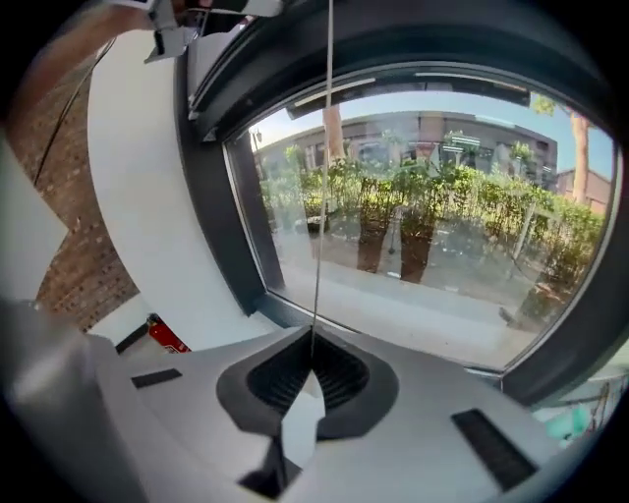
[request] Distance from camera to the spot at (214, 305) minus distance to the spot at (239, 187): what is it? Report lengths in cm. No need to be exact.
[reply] 7
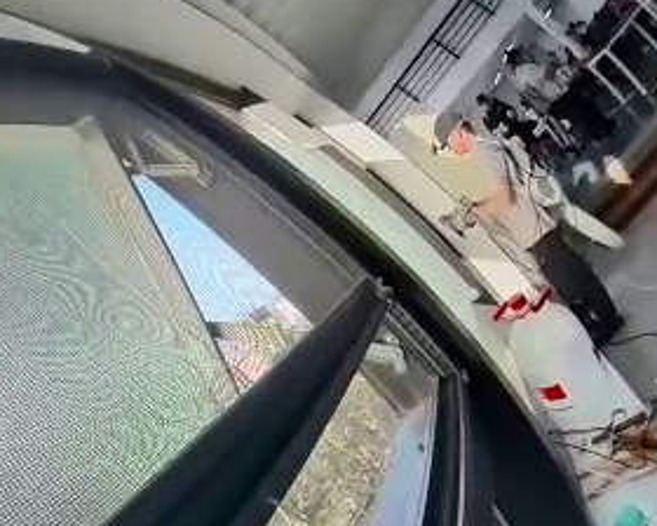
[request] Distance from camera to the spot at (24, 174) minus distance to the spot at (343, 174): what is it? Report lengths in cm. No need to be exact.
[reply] -165
